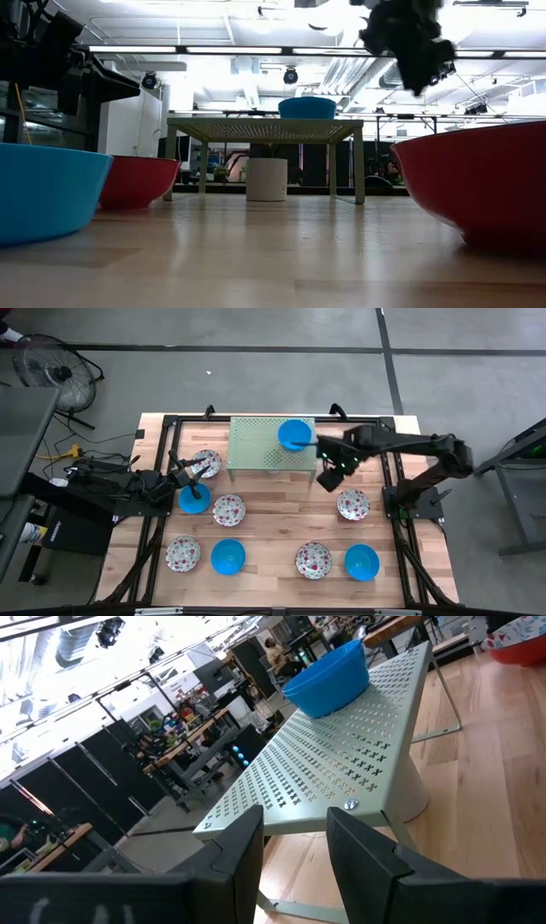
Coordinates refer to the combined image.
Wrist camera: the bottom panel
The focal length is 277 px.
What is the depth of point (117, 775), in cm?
425.2
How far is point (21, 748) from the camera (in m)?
3.468
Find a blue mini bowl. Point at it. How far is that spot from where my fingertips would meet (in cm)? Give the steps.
Where the fingertips would meet: at (300, 821), depth ≈ 11.0 cm
Blue mini bowl: at (328, 679), depth ≈ 32.6 cm
Forward = object depth − fingertip depth = 32.6 − 11.0 = 21.6 cm
Right of the fingertips ≈ 5.4 cm
Down from the fingertips ≈ -12.8 cm
Distance = √(forward² + right² + down²) = √(21.6² + 5.4² + (-12.8)²) = 25.7 cm
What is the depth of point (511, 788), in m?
0.277
